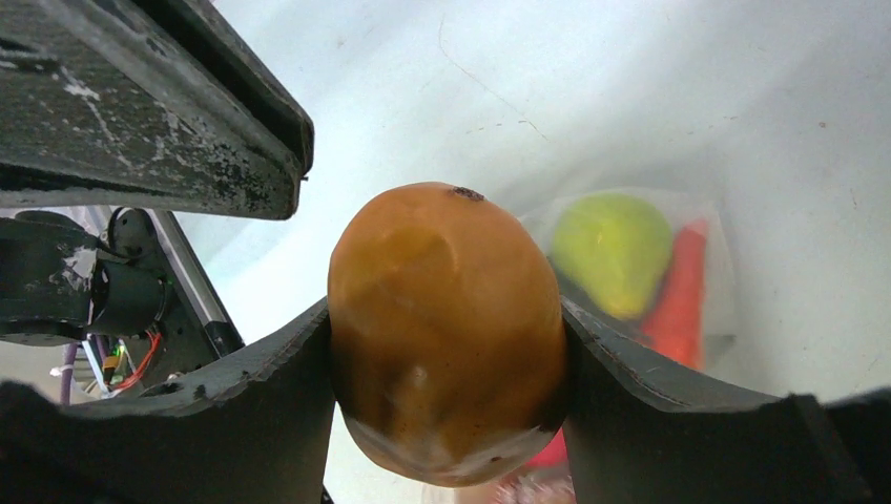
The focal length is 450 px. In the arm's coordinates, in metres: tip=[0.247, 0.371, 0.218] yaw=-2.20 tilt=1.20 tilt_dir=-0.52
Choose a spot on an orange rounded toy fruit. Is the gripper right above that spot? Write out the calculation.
Orange rounded toy fruit: at (450, 340)
Spot straight below the gripper: (447, 305)
Offset right in the image ≈ 0.015 m
Offset up in the image ≈ -0.017 m
Image right, in the arm's axes = (cos(yaw), sin(yaw)) = (cos(-2.20), sin(-2.20)) = (-0.589, -0.808)
Image up, in the arm's axes = (-sin(yaw), cos(yaw)) = (0.808, -0.589)
Move = offset right * image right + offset up * image up = 0.015 * (-0.589, -0.808) + (-0.017) * (0.808, -0.589) = (-0.023, -0.002) m
Target = tip + move = (0.247, 0.371) + (-0.023, -0.002) = (0.224, 0.369) m
Distance to move = sqrt((-0.023)^2 + (-0.002)^2) = 0.023 m
Lined up (within 0.02 m)? 0.023 >= 0.02, so no
